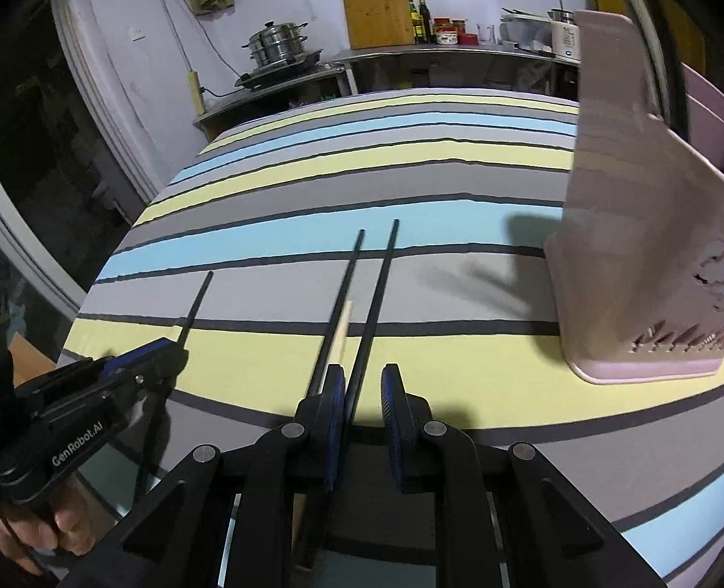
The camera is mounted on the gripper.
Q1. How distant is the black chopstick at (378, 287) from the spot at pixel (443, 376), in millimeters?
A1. roughly 62 millimeters

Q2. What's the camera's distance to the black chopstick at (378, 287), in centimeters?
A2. Its depth is about 16.0 centimeters.

